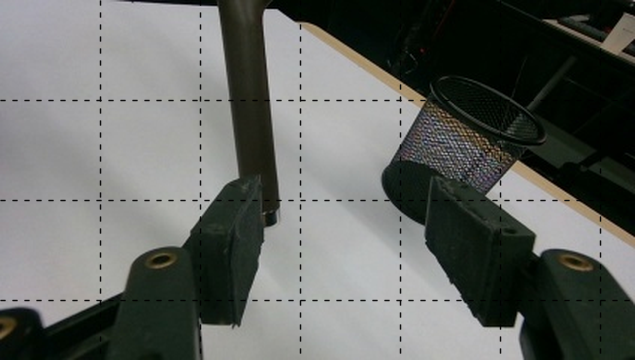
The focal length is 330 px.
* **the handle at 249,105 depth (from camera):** 13.9 cm
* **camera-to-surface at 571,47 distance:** 98.8 cm
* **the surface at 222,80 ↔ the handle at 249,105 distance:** 22.7 cm
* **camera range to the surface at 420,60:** 187.8 cm
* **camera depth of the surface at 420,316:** 20.6 cm
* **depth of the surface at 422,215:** 26.7 cm
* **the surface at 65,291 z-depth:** 15.5 cm
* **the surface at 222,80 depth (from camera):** 34.1 cm
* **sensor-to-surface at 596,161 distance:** 79.7 cm
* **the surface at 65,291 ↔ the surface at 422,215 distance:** 23.8 cm
